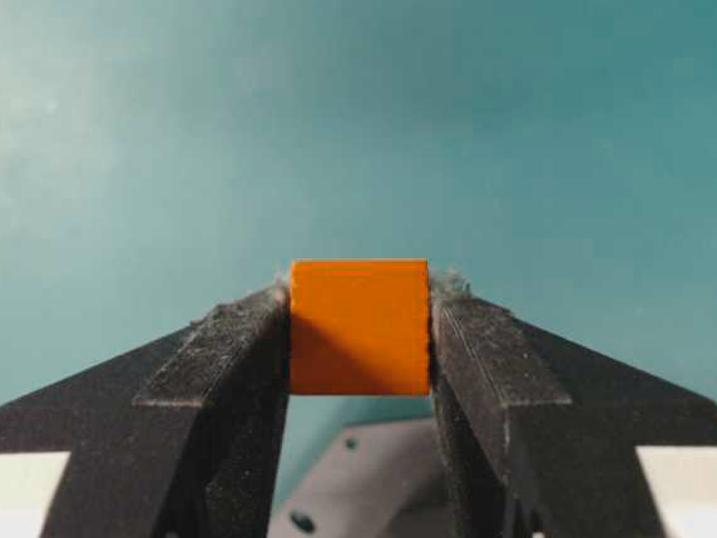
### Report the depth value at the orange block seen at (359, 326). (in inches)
5.5 inches.

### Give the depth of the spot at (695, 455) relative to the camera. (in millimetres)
78 millimetres.

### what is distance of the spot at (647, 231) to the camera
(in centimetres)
36.2 centimetres.

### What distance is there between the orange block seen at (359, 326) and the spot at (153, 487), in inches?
2.4 inches.

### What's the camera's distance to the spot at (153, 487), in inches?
3.4 inches.

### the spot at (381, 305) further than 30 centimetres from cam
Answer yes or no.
No.

